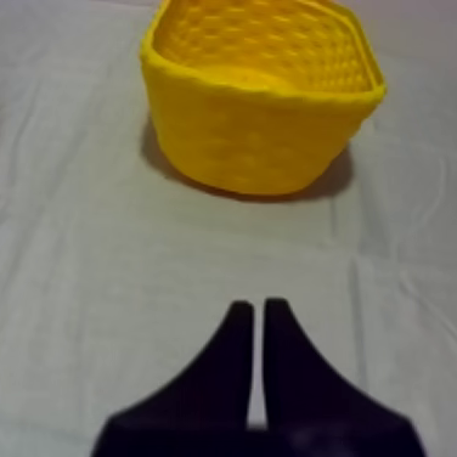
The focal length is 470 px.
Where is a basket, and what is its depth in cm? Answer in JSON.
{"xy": [263, 90], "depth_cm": 28.2}
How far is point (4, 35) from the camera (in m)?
0.460
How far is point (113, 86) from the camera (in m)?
0.429
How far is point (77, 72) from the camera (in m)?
0.435
